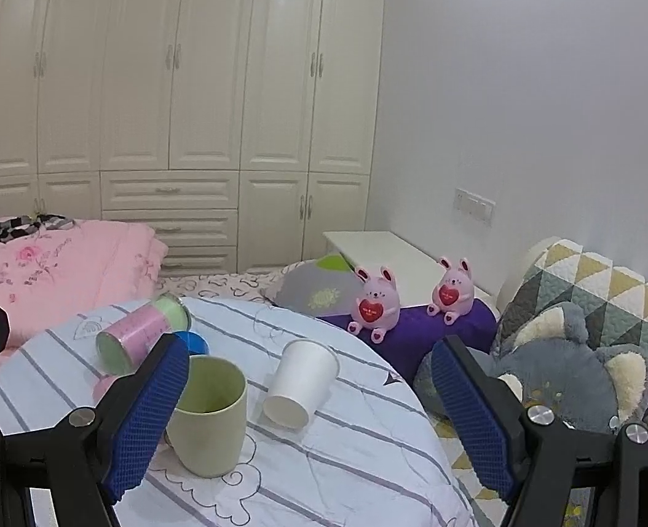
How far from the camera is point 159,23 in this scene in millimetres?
1573

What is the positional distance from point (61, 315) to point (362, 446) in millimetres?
837

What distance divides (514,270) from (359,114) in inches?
58.25

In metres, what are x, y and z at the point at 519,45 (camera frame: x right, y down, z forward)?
(0.706, -0.755, 1.050)

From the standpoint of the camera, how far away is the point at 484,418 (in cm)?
8.0

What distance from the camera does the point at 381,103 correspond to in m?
2.066

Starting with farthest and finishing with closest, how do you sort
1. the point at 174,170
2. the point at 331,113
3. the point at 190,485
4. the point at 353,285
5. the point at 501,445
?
the point at 331,113 → the point at 174,170 → the point at 353,285 → the point at 190,485 → the point at 501,445

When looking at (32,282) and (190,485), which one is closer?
(190,485)

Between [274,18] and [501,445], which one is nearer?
[501,445]

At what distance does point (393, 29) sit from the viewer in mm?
1833

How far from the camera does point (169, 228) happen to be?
78.43 inches

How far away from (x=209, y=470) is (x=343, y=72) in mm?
2145

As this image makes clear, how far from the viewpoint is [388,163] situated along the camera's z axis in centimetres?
205.1

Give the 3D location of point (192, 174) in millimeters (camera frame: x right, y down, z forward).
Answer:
(-712, -478, 1937)

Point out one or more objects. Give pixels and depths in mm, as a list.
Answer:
- round table (315,497): 302 mm
- white paper cup (300,384): 386 mm

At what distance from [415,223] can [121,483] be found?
1857 millimetres

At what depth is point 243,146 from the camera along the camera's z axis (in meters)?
1.976

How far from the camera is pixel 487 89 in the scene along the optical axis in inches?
49.54
